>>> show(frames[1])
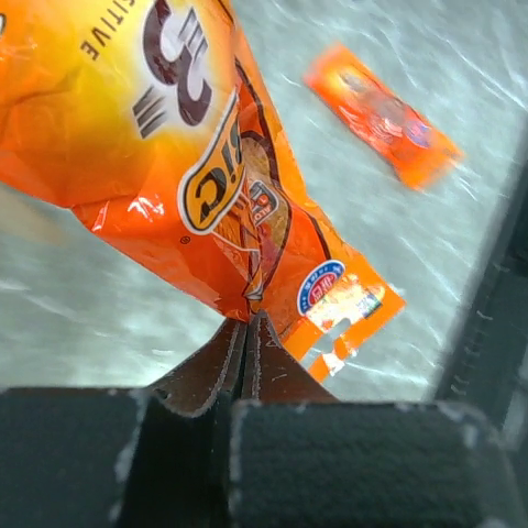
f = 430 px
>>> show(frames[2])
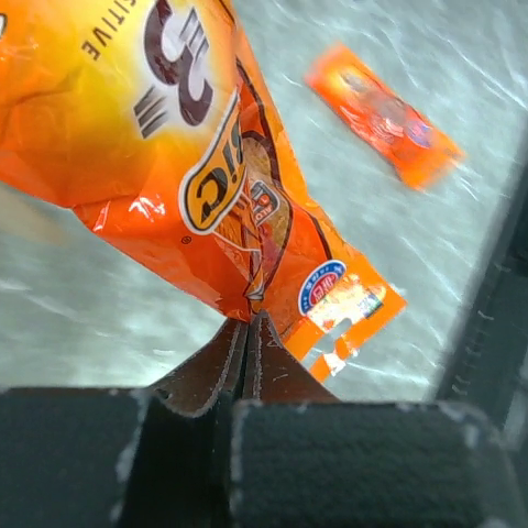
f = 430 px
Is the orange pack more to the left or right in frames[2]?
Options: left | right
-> right
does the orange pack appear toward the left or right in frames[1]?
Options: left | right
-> right
